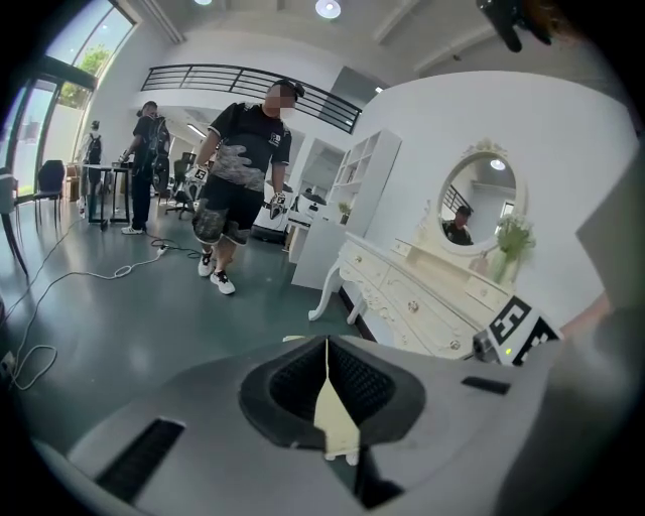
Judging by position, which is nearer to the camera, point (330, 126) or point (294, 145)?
point (330, 126)

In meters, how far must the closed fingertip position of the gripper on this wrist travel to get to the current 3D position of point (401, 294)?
0.48

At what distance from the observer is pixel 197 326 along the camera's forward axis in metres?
0.72

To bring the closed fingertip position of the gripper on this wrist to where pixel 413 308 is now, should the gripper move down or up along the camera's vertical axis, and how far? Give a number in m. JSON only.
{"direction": "down", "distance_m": 0.099}

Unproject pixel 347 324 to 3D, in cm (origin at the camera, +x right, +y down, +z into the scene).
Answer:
(21.7, 60.0, 131.9)

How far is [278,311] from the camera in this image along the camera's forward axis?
45.35 inches

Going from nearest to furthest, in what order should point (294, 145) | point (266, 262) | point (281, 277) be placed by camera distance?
1. point (281, 277)
2. point (266, 262)
3. point (294, 145)

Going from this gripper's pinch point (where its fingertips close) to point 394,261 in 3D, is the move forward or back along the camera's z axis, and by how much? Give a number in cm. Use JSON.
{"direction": "forward", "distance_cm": 44.6}

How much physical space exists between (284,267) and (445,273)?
1.72 m

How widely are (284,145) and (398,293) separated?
4.093 ft

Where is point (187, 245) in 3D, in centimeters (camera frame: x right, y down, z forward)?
(-162.6, -16.0, 146.3)

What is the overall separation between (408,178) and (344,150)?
264.7 centimetres

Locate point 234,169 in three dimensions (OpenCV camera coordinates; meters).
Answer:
(-0.562, -0.562, 0.796)

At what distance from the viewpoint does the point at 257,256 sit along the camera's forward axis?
1.96 meters

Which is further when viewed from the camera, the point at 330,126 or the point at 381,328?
the point at 330,126

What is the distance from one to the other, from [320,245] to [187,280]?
1263 millimetres

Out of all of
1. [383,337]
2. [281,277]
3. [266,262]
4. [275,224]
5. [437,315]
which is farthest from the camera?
[275,224]

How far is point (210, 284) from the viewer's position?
1.09 m

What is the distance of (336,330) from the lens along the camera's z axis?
1.19 meters

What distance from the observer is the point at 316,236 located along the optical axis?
59.15 inches

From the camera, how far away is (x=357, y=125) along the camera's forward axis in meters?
2.80

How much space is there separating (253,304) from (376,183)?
5.298ft

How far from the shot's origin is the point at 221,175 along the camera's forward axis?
2.565 feet

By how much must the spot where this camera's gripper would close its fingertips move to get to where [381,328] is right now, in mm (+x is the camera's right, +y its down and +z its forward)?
(446, 492, 978)

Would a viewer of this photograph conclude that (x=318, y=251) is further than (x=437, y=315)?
Yes

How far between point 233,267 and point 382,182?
5.944 ft

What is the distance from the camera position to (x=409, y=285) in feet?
1.56
